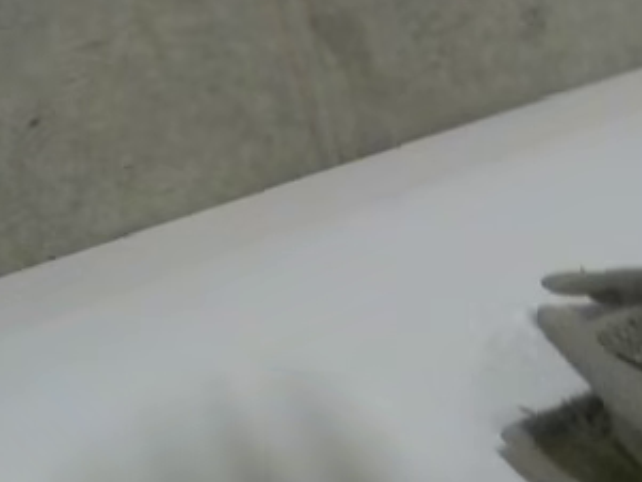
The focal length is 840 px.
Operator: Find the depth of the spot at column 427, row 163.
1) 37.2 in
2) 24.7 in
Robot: 2
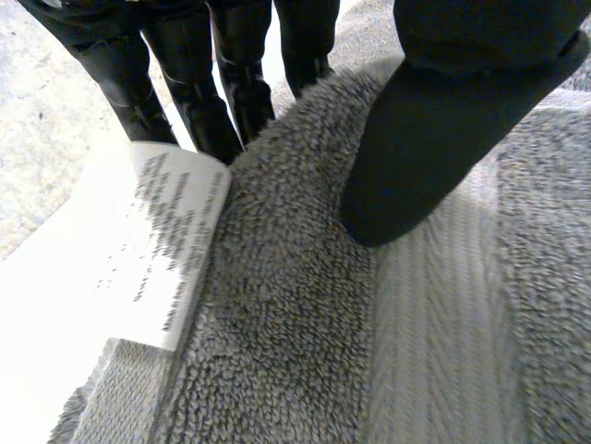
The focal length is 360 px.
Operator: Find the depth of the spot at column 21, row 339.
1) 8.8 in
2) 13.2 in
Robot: 2
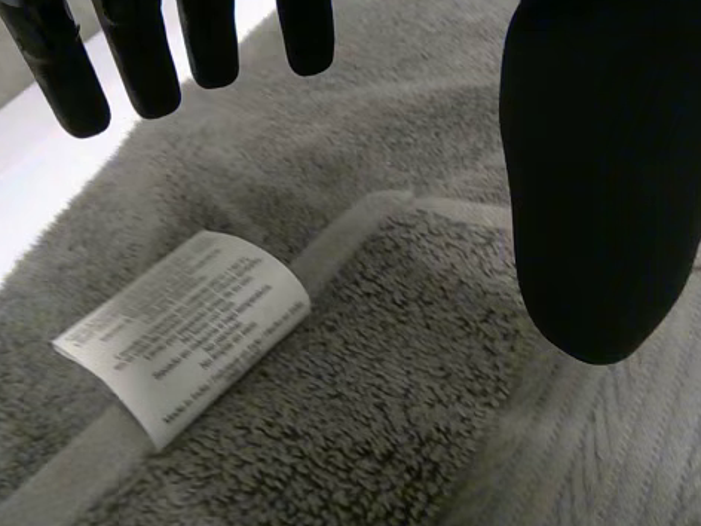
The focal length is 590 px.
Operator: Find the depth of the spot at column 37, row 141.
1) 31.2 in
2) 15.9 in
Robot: 2
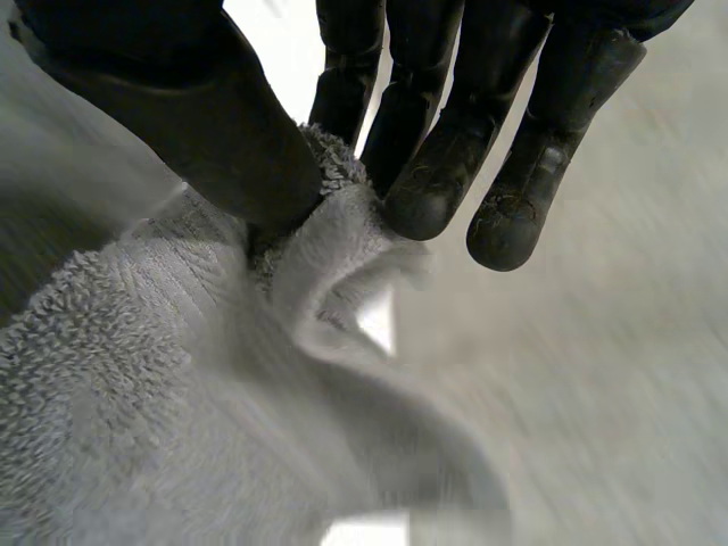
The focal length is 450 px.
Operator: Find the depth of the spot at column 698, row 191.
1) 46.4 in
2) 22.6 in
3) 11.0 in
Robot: 2
